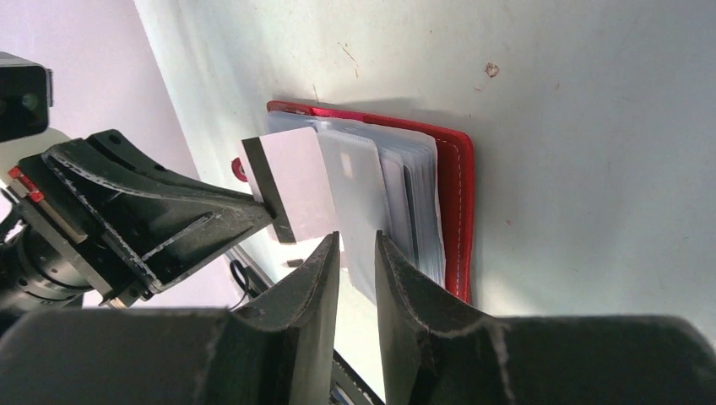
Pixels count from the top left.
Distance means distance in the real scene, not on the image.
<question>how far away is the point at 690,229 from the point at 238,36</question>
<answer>25.1 cm</answer>
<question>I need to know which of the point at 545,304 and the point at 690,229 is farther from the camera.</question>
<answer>the point at 545,304</answer>
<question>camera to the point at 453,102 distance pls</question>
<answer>11.5 cm</answer>
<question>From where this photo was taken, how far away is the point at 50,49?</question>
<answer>50.1 cm</answer>
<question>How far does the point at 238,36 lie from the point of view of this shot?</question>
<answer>24.0 cm</answer>
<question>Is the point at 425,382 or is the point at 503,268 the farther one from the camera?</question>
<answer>the point at 503,268</answer>
